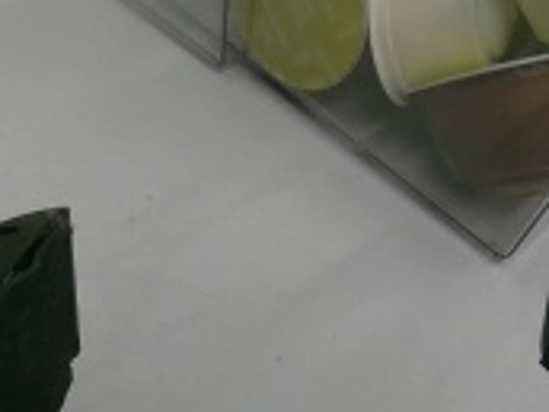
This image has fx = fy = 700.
Input: dist point <365, 11> to point <512, 75> in cm?
Output: Approximately 5.8 cm
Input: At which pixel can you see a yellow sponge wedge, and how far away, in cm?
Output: No yellow sponge wedge in view
Input: What's the camera depth reading for point <237, 52> in cm?
Output: Approximately 30.5 cm
Input: Give a pixel on any capsules, and its distance along the optical axis in cm.
Output: <435, 7>, 23.7 cm
